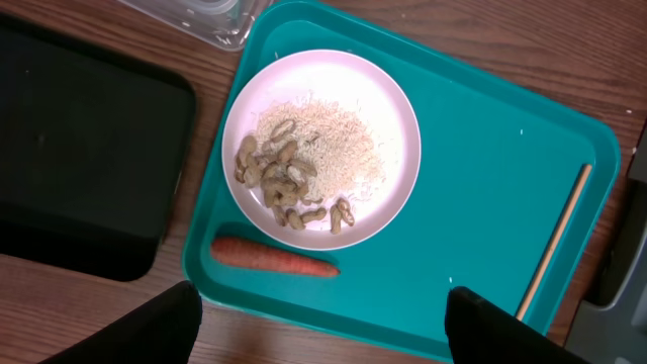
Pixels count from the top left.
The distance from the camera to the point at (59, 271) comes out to 12.4 in.
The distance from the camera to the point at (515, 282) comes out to 14.8 in.
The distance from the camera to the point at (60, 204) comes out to 11.9 in.
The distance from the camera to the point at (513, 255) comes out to 14.5 in.
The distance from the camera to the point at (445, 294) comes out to 14.4 in.
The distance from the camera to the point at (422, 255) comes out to 14.0 in.
